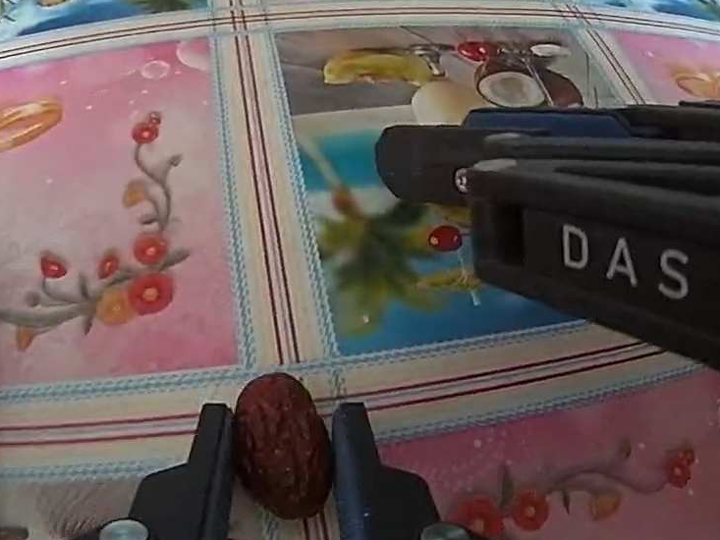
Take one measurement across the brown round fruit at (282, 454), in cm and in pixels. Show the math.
True span ≈ 2.9 cm
Edges: (282, 373), (282, 517)
Apparent span = 517 − 373 = 144 px
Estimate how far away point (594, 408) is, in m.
0.13
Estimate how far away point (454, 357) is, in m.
0.14
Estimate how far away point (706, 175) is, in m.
0.07
